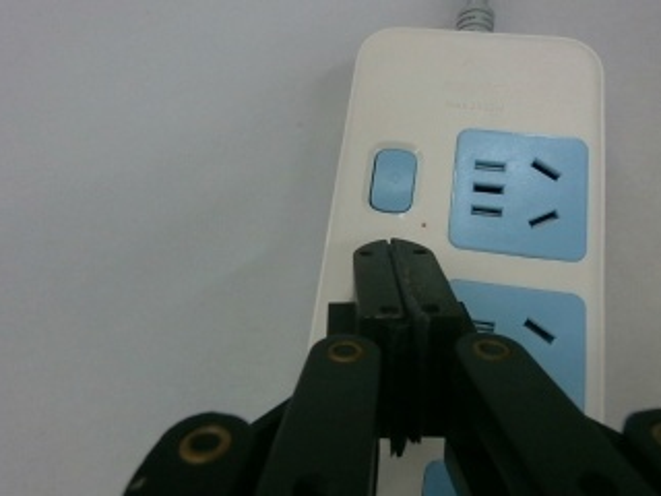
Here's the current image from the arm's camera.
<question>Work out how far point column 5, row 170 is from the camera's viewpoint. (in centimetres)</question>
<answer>17</answer>
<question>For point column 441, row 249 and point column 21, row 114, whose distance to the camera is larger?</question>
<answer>point column 21, row 114</answer>
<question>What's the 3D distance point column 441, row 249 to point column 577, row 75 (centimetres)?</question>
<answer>6</answer>
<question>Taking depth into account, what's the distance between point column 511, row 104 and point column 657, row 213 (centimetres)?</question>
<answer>6</answer>
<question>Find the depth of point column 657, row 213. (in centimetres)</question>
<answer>14</answer>
